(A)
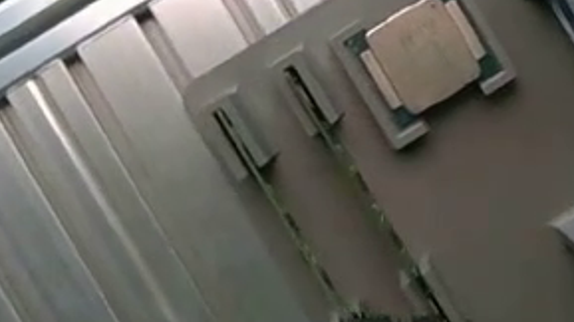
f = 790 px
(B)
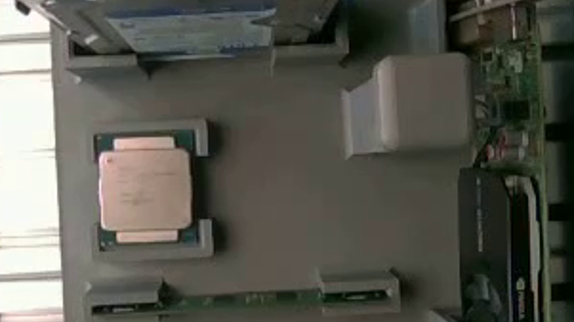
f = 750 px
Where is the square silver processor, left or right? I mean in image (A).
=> Right.
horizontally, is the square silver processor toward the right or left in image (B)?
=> Left.
